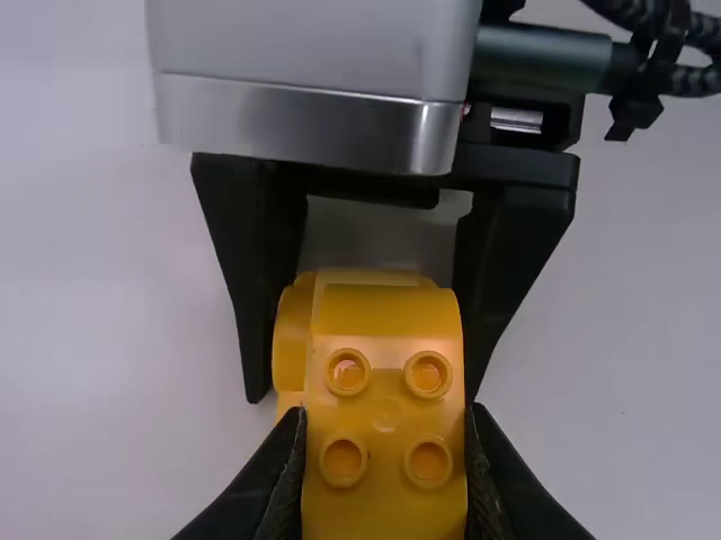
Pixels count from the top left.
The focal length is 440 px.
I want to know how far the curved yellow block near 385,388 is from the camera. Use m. Roughly 0.089 m.
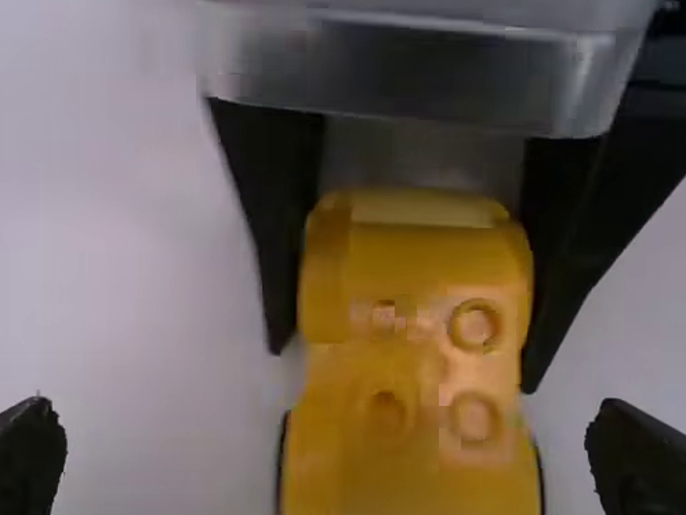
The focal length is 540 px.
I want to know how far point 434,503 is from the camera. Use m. Roughly 0.118 m.
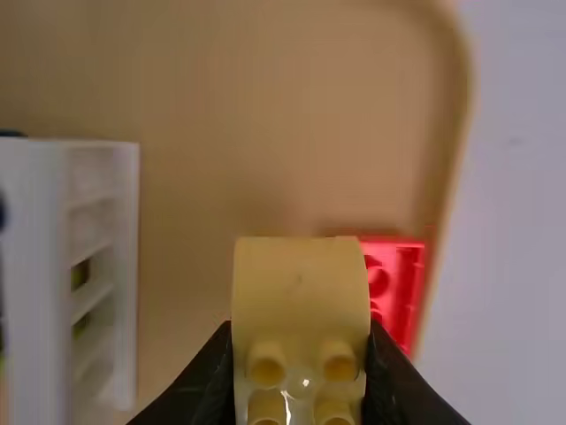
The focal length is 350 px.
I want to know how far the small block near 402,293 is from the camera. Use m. Roughly 0.126 m.
